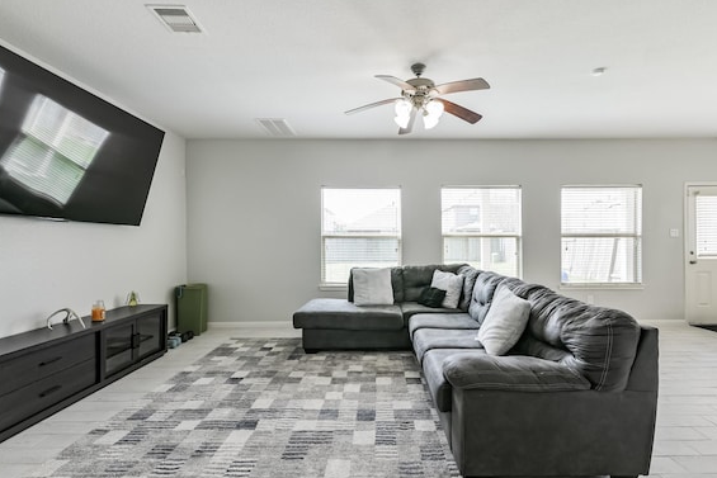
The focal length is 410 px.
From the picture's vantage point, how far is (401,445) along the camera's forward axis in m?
2.42

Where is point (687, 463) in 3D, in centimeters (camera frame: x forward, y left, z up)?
(216, -180, -123)

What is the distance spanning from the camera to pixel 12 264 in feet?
10.4

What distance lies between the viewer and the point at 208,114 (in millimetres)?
4782

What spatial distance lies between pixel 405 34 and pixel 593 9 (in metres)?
1.19

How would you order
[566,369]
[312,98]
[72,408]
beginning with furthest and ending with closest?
[312,98] > [72,408] > [566,369]

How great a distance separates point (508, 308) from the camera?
2.76 meters

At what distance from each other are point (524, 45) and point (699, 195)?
460cm

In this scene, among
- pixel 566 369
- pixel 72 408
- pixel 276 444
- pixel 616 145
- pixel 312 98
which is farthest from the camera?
pixel 616 145

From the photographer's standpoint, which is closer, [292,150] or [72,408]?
[72,408]

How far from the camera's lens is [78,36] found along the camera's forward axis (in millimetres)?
3005

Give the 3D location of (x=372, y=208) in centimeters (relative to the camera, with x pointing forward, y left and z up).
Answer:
(593, -21, 43)

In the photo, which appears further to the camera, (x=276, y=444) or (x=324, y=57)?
(x=324, y=57)

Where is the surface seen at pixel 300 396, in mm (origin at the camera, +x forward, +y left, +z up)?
(3257, 454, -1241)

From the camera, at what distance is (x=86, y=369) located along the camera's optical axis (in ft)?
11.0

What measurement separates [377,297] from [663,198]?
4.38 m

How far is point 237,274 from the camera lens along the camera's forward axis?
592 centimetres

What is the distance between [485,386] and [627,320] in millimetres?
764

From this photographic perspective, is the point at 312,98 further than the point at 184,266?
No

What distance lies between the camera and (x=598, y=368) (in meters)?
1.93

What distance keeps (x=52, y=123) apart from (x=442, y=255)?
4.50 metres

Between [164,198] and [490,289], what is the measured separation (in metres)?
4.16

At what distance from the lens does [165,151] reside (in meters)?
5.41
